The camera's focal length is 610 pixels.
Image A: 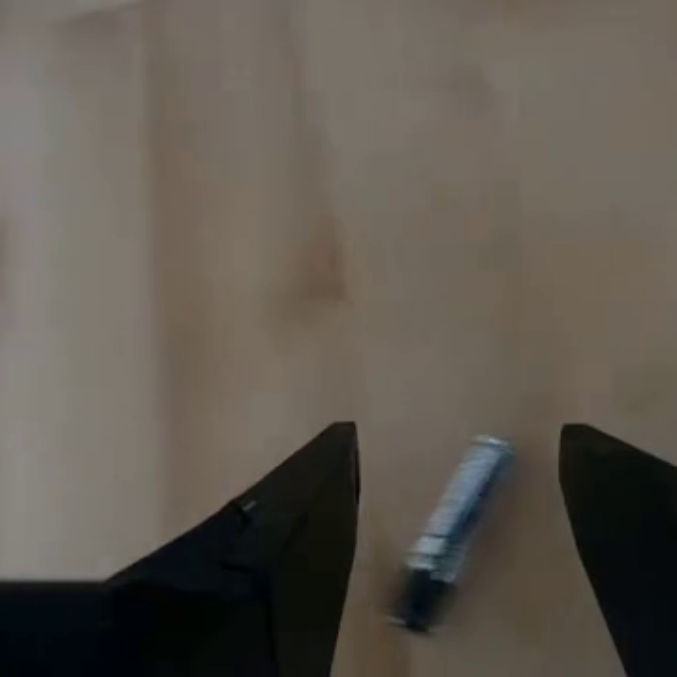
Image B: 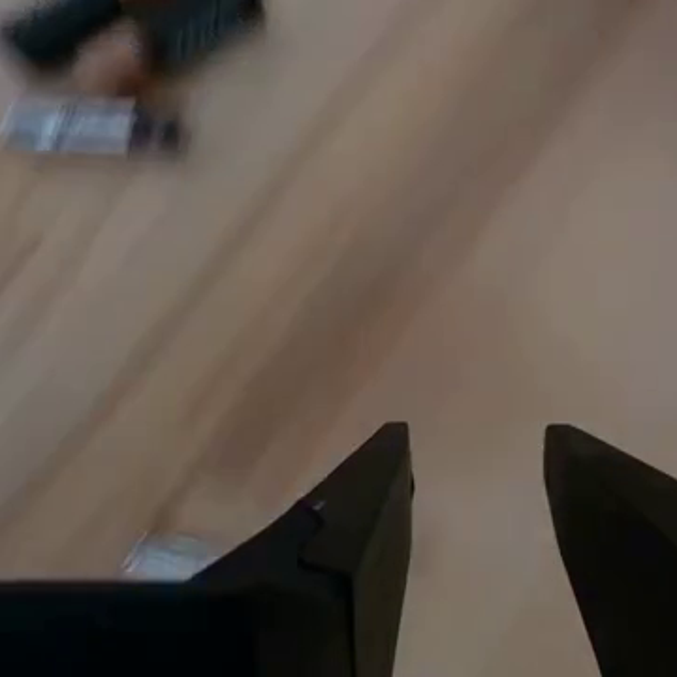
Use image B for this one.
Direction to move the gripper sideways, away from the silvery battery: right.
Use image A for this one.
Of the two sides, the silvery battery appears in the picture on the right.
